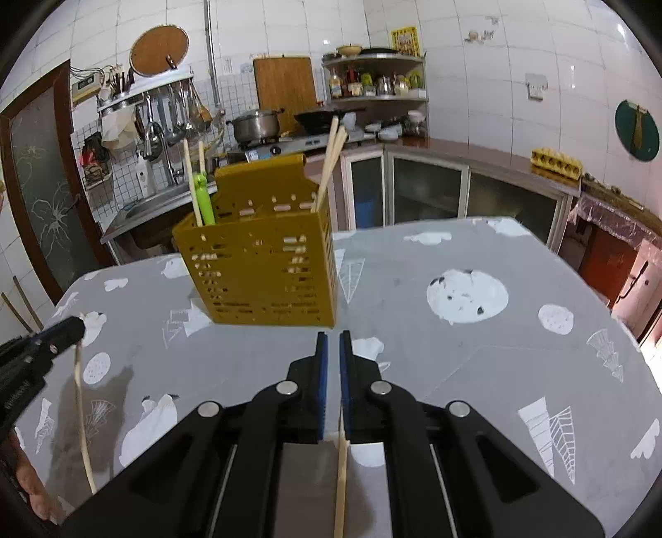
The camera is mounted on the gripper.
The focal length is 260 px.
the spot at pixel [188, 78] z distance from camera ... 952mm
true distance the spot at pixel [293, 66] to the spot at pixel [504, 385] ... 1925mm
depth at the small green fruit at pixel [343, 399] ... not visible
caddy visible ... yes
